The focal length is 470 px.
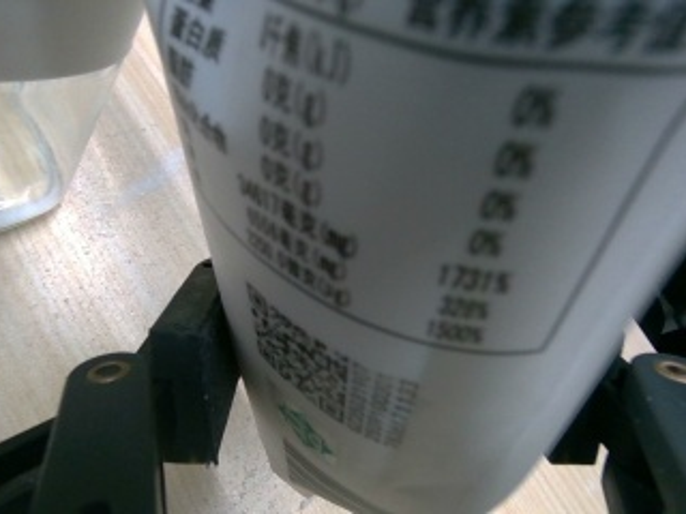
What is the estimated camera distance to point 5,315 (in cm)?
12.6

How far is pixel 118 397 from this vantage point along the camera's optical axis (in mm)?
61

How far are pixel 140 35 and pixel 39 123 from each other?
0.257ft

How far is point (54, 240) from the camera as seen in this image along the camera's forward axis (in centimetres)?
14.4

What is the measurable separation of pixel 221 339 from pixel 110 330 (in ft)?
0.27

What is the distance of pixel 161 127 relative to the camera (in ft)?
0.64

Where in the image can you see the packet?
(425, 215)

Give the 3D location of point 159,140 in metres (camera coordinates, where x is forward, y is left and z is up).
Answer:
(0.191, 0.077, 0.049)

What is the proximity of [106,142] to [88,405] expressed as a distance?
143 millimetres

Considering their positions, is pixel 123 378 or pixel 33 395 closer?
pixel 123 378

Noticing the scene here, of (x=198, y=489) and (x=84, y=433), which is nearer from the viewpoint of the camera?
(x=84, y=433)

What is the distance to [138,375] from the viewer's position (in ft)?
0.21

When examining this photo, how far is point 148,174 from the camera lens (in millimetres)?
179

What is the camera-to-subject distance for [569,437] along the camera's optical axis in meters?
0.08

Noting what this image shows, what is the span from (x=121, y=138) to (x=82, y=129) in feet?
0.05

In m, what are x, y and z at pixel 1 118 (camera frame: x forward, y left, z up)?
(0.150, 0.115, 0.047)

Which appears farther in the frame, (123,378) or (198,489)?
(198,489)

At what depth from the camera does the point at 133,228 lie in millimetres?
164
